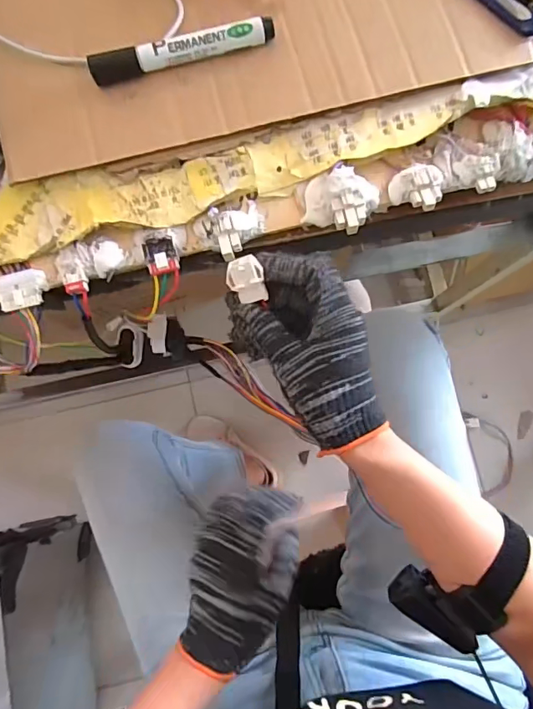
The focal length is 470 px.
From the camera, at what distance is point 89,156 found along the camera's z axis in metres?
0.334

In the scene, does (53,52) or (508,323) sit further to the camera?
(508,323)

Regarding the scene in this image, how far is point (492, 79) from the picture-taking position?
0.340m

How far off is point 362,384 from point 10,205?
27.6 cm

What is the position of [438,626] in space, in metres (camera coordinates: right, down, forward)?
(0.132, 0.209, 0.353)

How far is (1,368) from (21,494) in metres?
0.851

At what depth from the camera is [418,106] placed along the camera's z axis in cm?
34.0

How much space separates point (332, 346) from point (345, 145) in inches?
5.85

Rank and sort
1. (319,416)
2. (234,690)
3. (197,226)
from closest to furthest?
(319,416) → (197,226) → (234,690)

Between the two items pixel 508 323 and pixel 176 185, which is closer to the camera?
pixel 176 185

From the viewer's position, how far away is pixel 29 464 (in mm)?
1056

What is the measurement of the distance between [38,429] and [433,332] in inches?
35.31

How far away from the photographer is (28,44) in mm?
350

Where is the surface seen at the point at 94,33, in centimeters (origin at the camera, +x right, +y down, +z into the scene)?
(-12.5, -23.5, 35.1)

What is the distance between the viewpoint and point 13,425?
1.059 metres

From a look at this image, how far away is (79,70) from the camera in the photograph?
1.147 ft

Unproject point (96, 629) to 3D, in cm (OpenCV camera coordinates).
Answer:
(-33.7, 55.0, 95.2)

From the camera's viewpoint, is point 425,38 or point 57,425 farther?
point 57,425

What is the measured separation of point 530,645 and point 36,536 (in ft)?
2.449

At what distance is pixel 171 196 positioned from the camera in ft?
1.111

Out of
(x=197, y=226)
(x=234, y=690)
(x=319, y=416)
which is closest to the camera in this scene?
(x=319, y=416)

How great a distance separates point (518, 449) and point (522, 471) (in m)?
0.051

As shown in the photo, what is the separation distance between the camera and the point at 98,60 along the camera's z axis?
329 millimetres
